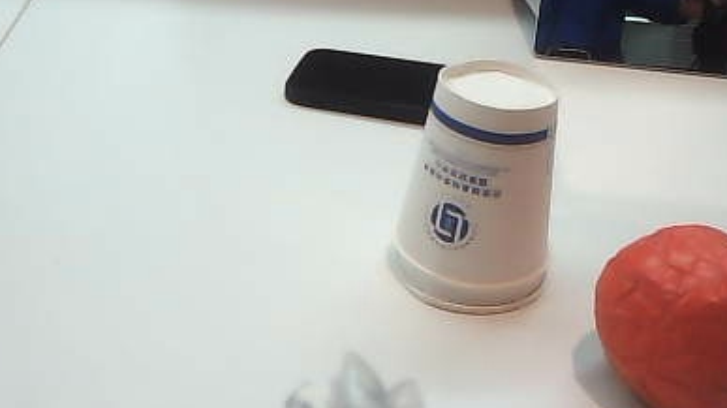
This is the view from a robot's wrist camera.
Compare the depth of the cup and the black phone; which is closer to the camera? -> cup
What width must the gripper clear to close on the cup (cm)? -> 6
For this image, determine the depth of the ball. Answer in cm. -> 31
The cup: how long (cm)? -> 11
